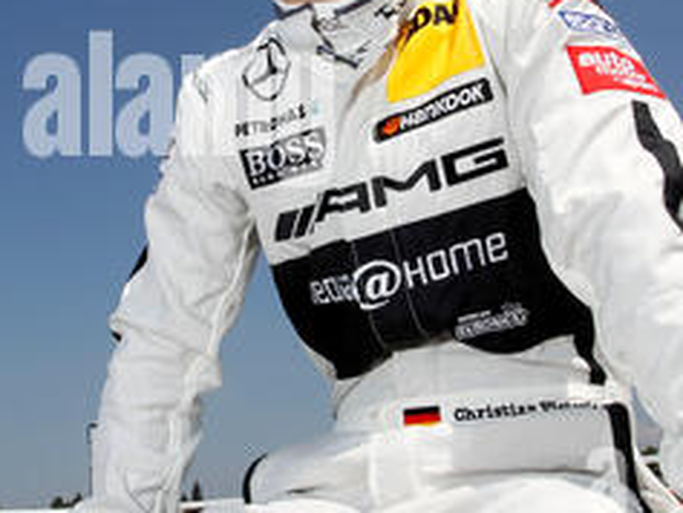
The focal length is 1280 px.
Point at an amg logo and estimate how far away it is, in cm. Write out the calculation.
Position in the image: (387, 185)
Endpoints: (275, 229), (505, 151)
Size in pixels = sqrt((505 - 275)^2 + (229 - 151)^2) = 243 px
Physical size ≈ 22.4 cm
Distance = focal length * physical size / size in pixels = 1280 * 22.4 / 243 = 118.0 cm
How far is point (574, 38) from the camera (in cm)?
110.6
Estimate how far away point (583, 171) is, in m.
1.031
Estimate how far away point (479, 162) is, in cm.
116.5
